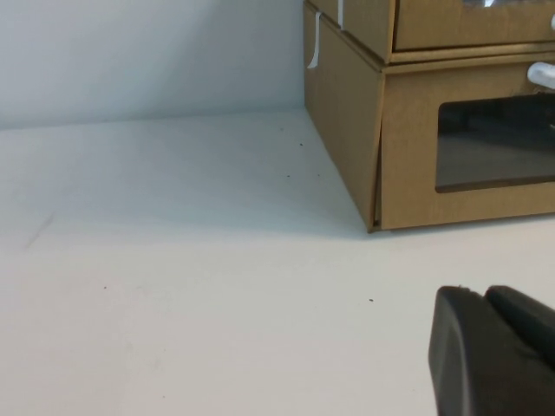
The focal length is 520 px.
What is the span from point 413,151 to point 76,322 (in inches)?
11.30

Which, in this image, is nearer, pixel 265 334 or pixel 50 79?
pixel 265 334

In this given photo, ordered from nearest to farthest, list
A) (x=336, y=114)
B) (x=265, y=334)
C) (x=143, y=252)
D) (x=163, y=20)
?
1. (x=265, y=334)
2. (x=143, y=252)
3. (x=336, y=114)
4. (x=163, y=20)

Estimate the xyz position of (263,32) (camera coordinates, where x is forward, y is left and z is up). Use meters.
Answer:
(0.715, 0.012, 0.248)

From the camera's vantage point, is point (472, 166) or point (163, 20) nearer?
point (472, 166)

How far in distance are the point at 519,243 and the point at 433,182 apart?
8.8 centimetres

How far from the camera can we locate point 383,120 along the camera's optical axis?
409 millimetres

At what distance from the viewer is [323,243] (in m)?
0.452

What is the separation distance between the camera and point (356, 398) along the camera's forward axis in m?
0.310

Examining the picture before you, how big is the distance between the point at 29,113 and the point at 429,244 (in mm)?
578

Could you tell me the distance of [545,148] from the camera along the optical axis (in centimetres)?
47.3

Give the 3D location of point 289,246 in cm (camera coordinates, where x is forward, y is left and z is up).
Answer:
(45.2, -1.5, -2.7)

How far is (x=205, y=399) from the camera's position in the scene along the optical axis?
31.3cm

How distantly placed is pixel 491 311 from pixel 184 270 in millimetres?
347

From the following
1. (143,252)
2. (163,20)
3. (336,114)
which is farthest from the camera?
(163,20)

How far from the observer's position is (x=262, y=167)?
0.595 meters

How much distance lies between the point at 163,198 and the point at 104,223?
6.7 centimetres

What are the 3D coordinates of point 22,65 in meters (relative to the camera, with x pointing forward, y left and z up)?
(0.701, 0.330, 0.198)

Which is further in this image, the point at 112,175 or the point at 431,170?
the point at 112,175

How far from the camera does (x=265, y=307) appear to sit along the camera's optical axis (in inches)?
15.08

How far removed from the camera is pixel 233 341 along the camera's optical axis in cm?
35.3

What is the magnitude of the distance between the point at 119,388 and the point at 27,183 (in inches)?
13.52

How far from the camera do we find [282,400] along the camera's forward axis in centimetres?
31.0
